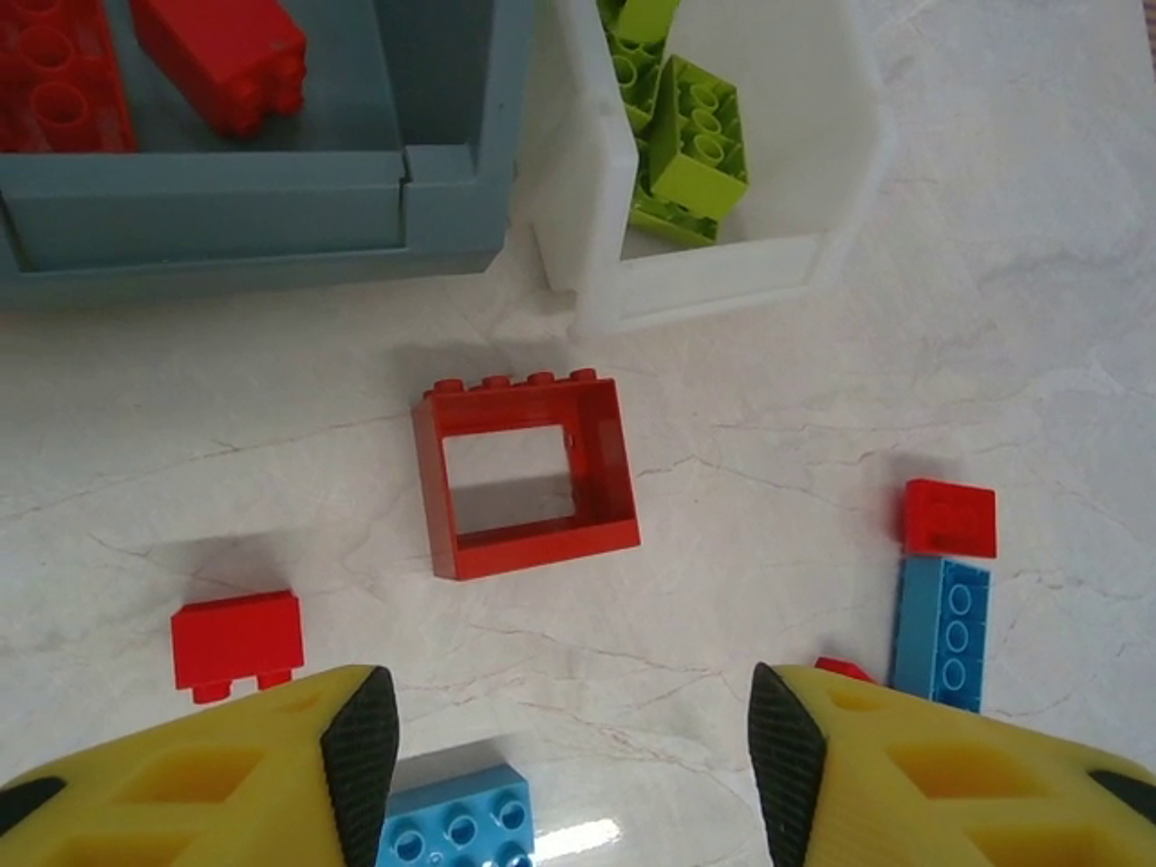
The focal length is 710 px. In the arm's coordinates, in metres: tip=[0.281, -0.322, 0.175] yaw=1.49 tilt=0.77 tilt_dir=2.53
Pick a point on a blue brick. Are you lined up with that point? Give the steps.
Blue brick: at (941, 631)
Going straight down, the gripper lands at: (362, 625)
Gap right in the image: about 0.239 m
Gap up in the image: about -0.009 m
Image right, in the arm's axes = (cos(yaw), sin(yaw)) = (cos(1.49), sin(1.49)) = (0.081, 0.997)
Image up, in the arm's axes = (-sin(yaw), cos(yaw)) = (-0.997, 0.081)
Move = gap right * image right + gap up * image up = 0.239 * (0.081, 0.997) + (-0.009) * (-0.997, 0.081) = (0.028, 0.238) m
New position = tip + move = (0.281, -0.322) + (0.028, 0.238) = (0.309, -0.084) m
Length of the move = sqrt(0.028^2 + 0.238^2) = 0.240 m
Lined up (within 0.02 m)? 0.240 >= 0.02, so no
